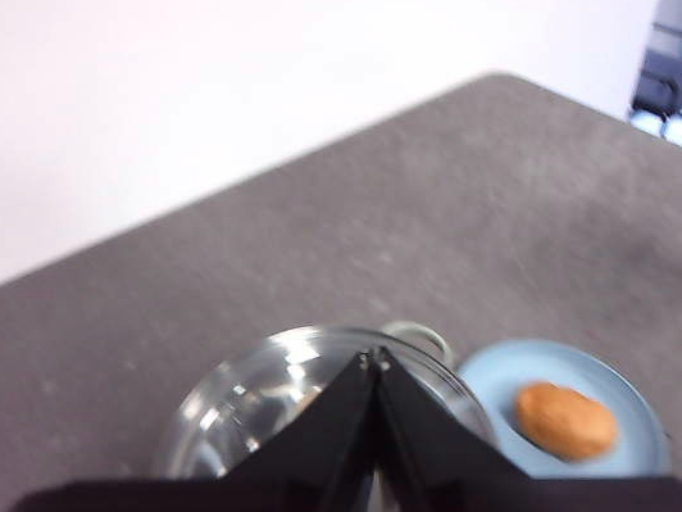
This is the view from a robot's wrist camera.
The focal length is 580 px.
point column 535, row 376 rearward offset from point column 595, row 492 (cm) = 56.1
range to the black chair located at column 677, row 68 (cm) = 194.5
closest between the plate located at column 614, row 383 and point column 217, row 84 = plate located at column 614, row 383
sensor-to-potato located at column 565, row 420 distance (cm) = 52.0
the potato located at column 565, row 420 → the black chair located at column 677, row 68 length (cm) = 189.0
